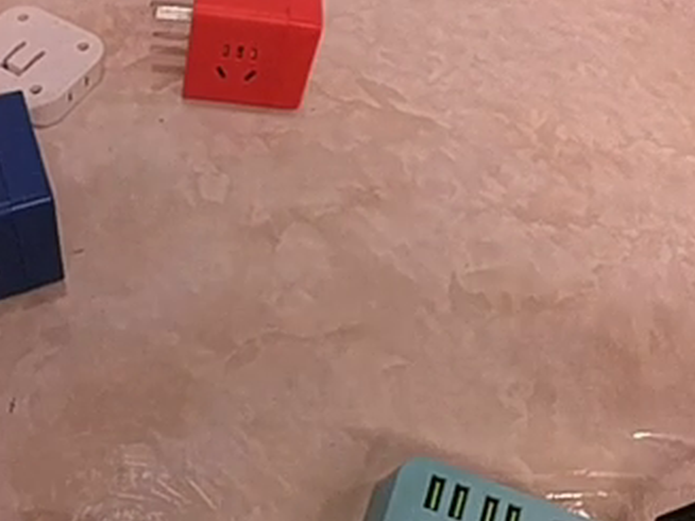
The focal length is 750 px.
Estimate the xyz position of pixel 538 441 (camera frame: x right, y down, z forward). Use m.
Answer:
(0.083, 0.076, 0.310)

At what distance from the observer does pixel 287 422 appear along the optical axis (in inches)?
11.25

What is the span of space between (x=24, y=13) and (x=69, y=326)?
17.3 centimetres

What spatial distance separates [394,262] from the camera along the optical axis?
0.338 meters

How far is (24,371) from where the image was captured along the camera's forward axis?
0.879 ft

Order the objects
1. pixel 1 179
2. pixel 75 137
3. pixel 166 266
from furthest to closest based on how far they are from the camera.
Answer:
pixel 75 137
pixel 166 266
pixel 1 179

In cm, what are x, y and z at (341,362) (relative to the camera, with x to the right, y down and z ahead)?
(-0.3, 4.2, 30.6)

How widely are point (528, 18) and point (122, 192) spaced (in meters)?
0.295

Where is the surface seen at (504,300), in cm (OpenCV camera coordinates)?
(7.3, 1.8, 34.4)

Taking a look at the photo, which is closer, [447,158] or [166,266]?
[166,266]

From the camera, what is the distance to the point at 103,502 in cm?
25.0

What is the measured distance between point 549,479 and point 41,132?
27.6 cm

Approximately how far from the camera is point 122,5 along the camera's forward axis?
0.386 meters

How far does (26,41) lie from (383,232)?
19.7cm

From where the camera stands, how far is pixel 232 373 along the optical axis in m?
0.291

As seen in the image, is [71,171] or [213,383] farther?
[71,171]

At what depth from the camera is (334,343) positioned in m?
0.310

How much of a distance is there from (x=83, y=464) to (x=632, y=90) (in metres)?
0.398

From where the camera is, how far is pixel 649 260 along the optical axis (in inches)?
15.14

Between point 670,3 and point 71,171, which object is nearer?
point 71,171

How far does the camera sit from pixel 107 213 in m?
0.314

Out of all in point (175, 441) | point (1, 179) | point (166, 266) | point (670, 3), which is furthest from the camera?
point (670, 3)

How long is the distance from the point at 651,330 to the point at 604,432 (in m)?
0.069
